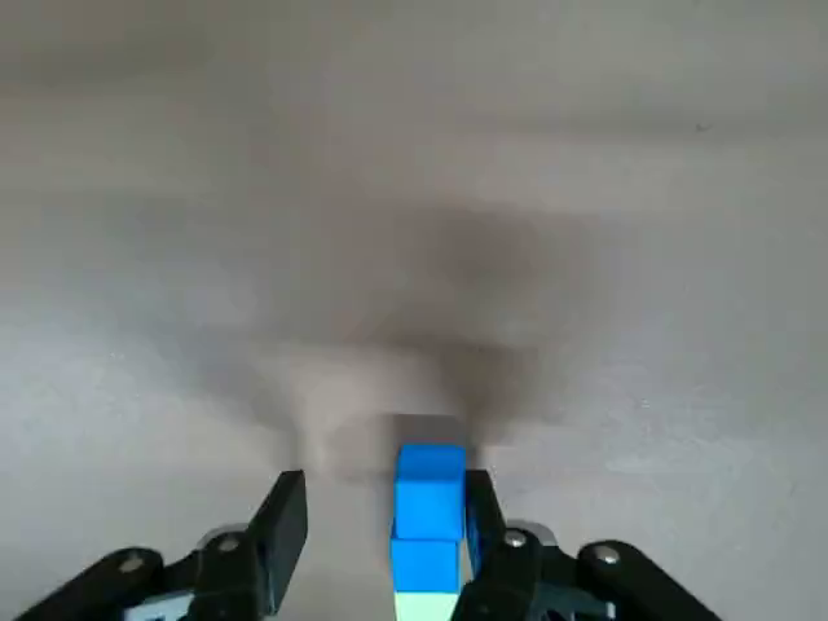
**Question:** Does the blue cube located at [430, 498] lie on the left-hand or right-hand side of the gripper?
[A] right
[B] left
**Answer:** A

